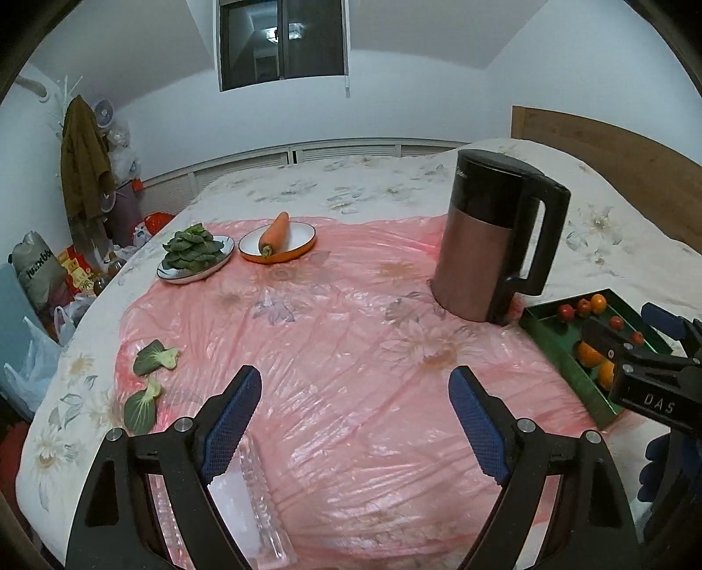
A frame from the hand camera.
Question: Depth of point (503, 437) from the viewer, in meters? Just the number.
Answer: 0.063

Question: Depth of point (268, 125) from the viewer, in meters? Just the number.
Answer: 1.596

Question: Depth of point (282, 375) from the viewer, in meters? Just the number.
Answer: 0.298

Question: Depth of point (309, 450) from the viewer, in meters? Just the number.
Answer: 0.223

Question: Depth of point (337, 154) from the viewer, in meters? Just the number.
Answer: 1.850

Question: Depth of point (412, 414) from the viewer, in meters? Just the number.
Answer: 0.248

